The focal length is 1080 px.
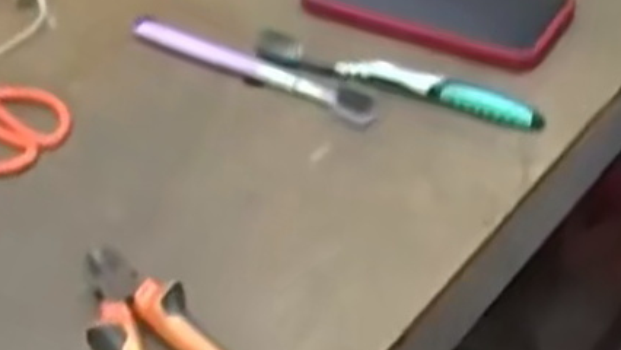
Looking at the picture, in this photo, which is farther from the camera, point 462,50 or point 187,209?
point 462,50

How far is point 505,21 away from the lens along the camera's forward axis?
28.71 inches

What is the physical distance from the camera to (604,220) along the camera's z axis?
1.363 metres

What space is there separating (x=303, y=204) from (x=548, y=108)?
0.155m

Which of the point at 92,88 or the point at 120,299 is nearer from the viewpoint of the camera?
the point at 120,299

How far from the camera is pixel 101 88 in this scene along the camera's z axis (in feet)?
2.222

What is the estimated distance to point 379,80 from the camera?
65.1 cm

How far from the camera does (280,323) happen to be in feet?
1.775

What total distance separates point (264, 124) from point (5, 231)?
16.0 centimetres

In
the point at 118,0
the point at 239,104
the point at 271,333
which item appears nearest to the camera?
the point at 271,333

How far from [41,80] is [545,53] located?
0.313 meters

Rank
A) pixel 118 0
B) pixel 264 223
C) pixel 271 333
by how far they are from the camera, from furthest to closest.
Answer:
pixel 118 0 > pixel 264 223 > pixel 271 333

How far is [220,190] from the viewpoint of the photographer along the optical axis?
612 mm

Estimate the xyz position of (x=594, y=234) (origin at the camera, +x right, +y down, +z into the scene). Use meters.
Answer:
(0.357, 0.074, 1.361)

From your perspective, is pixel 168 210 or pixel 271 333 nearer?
pixel 271 333

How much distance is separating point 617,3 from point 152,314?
0.366 metres

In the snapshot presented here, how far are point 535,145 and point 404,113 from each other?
7.8cm

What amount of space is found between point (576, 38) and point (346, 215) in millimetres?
198

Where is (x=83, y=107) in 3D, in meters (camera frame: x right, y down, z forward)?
(-0.138, -0.041, 0.666)

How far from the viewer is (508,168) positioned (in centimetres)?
59.9

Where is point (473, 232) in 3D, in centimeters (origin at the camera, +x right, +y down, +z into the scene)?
(8.5, 3.0, 56.7)

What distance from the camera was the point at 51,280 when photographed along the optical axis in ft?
1.845

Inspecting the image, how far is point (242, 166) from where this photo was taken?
621 millimetres
